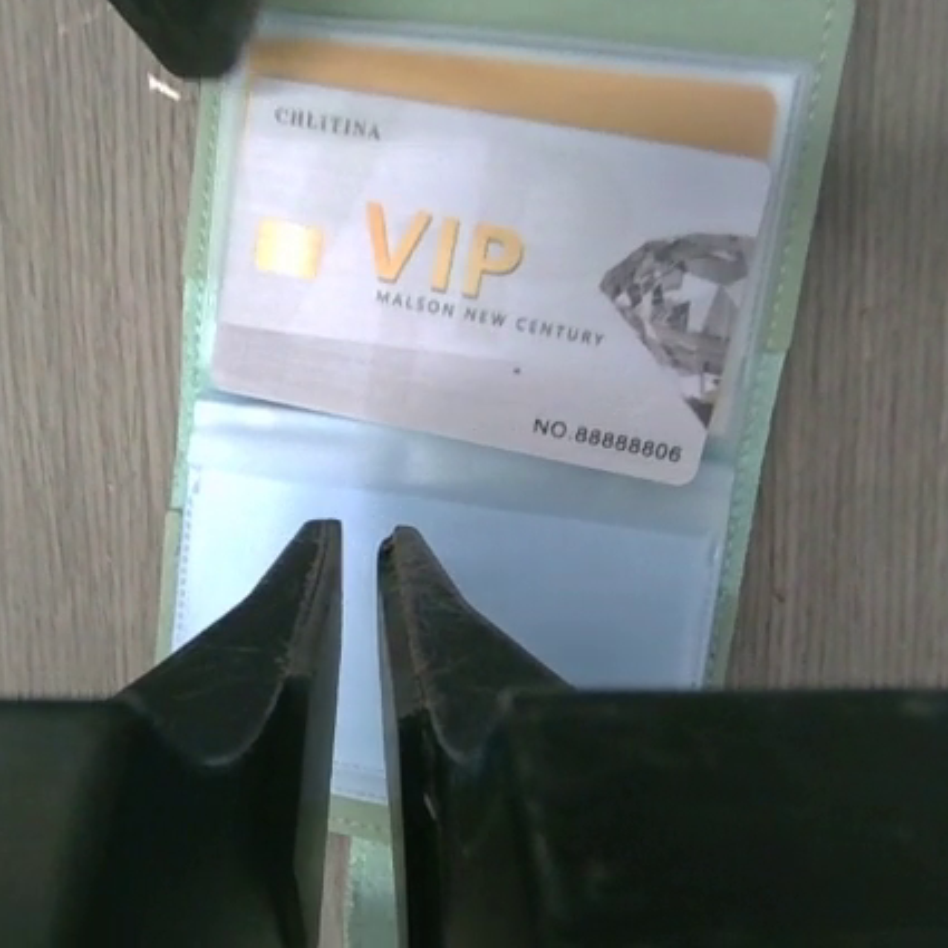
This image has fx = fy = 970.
length estimate for the white card near 485,288: 3.4 in.
width of the white card near 485,288 in scene: 2.1 in.
the sage-green card holder depth value: 6.2 in.
Distance (the white card near 485,288, the sage-green card holder near 511,157): 0.9 in.
